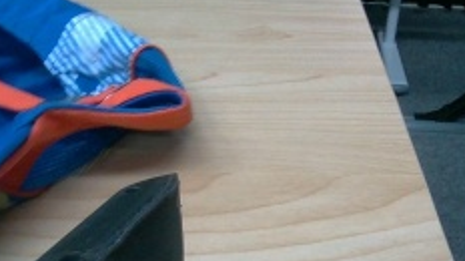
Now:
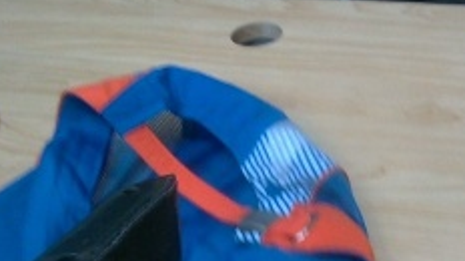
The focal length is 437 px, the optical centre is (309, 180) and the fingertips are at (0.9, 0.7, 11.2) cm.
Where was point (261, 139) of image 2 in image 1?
[66, 28]
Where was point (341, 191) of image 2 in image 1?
[158, 64]
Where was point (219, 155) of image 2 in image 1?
[29, 69]
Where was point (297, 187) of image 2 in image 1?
[112, 74]
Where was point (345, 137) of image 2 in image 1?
[175, 53]
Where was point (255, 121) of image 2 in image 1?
[58, 15]
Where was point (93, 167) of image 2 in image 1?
out of view
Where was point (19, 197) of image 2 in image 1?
out of view
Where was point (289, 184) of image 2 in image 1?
[102, 71]
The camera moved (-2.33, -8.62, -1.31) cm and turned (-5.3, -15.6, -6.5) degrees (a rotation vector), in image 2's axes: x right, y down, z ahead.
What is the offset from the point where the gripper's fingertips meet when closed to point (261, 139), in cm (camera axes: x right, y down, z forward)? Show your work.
Match in image 1: (66, 28)
Lens distortion: small
Without the rotation = (66, 28) rotated by (5.3, 15.6, 6.5) degrees = (217, -20)
Disparity in y = -20 − 139 = -159 px
Pixels from centre = -20 − 180 = -200 px
Depth = (focal length × move down − pixels from centre × move ahead) / disparity = (437 × (-8.62) − (-200) × (-1.31)) / (-159) = (-3766.94 − 262) / (-159) = -4028.94 / (-159) = 25.3 cm
Right of the camera = (x − centre x) × depth / focal length = (261 − 309) × 25.3 / 437 = -2.8 cm
Down from the camera = (y − centre y) × depth / focal length = (139 − 180) × 25.3 / 437 = -2.4 cm
Offset = (right, down, depth) − fingertips = (-2.8, -2.4, 25.3) − (0.9, 0.7, 11.2) = (-3.7, -3.1, 14.1) cm
If I closed now, would that point be between the fingertips? no
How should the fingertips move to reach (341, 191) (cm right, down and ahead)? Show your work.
Match in image 1: (158, 64)
Lens distortion: small
Without the rotation = (158, 64) rotated by (5.3, 15.6, 6.5) degrees = (296, 17)
Disparity in y = 17 − 191 = -174 px
Pixels from centre = 17 − 180 = -163 px
Depth = (focal length × move down − pixels from centre × move ahead) / disparity = (437 × (-8.62) − (-163) × (-1.31)) / (-174) = (-3766.94 − 213.53) / (-174) = -3980.47 / (-174) = 22.9 cm
Right of the camera = (x − centre x) × depth / focal length = (341 − 309) × 22.9 / 437 = 1.7 cm
Down from the camera = (y − centre y) × depth / focal length = (191 − 180) × 22.9 / 437 = 0.6 cm
Offset = (right, down, depth) − fingertips = (1.7, 0.6, 22.9) − (0.9, 0.7, 11.2) = (0.8, -0.1, 11.7) cm
If I closed now, would that point be between the fingertips? no
